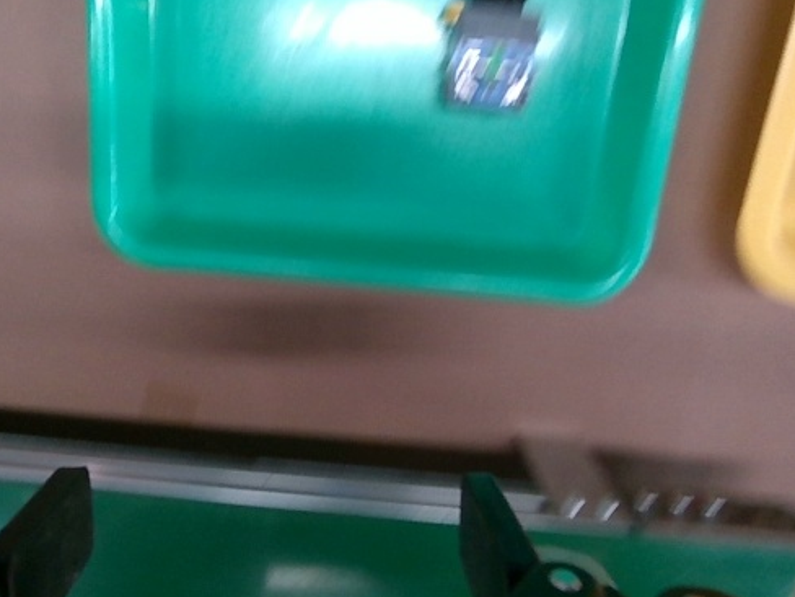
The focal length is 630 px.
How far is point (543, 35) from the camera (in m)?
0.279
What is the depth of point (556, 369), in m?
0.321
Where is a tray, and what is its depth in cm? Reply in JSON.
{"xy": [277, 134], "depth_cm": 29.8}
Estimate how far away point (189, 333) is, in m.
0.329
